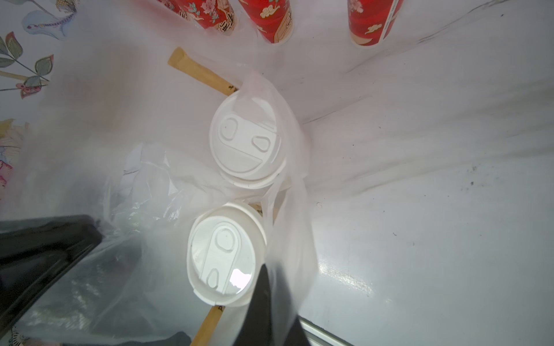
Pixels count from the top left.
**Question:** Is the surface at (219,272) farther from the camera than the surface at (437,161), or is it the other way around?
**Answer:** The surface at (437,161)

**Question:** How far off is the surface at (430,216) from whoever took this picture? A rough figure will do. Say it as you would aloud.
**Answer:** Two hundred sixty-seven millimetres

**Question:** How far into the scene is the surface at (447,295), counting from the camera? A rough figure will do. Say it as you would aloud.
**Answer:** Two hundred fifty-seven millimetres

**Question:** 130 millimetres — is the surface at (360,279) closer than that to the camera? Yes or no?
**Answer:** No

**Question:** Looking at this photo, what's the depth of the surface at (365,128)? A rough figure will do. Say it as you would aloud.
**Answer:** Three hundred one millimetres

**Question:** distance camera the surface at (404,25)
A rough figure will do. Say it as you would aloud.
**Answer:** Two hundred eighty-eight millimetres

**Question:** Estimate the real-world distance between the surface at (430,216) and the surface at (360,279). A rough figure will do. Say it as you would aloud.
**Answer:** One hundred thirty-one millimetres

